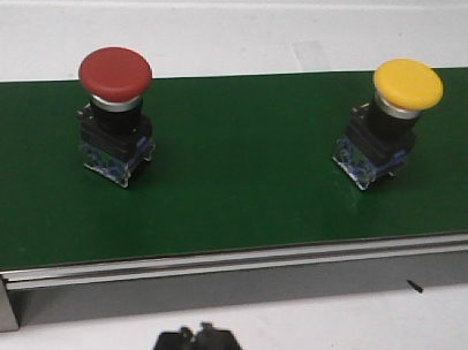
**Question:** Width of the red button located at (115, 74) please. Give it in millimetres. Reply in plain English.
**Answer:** It measures about 36 mm.

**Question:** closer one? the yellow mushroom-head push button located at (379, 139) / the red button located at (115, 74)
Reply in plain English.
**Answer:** The red button is closest.

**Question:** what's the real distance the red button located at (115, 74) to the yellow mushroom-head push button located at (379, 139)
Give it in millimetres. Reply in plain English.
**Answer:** That's roughly 158 mm.

